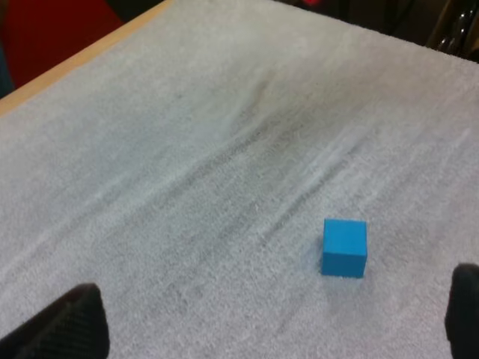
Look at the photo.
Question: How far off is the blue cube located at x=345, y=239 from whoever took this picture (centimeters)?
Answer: about 42cm

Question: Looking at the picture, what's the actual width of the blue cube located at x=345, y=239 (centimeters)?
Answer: about 4cm

